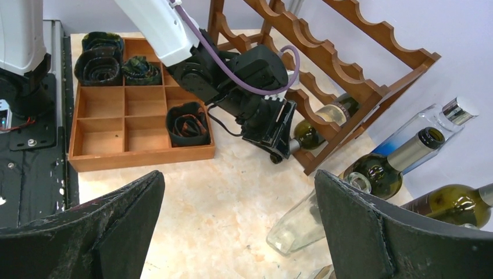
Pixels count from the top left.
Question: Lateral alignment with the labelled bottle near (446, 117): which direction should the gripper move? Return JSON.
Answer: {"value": "right"}

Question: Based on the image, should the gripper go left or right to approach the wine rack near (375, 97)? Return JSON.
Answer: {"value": "right"}

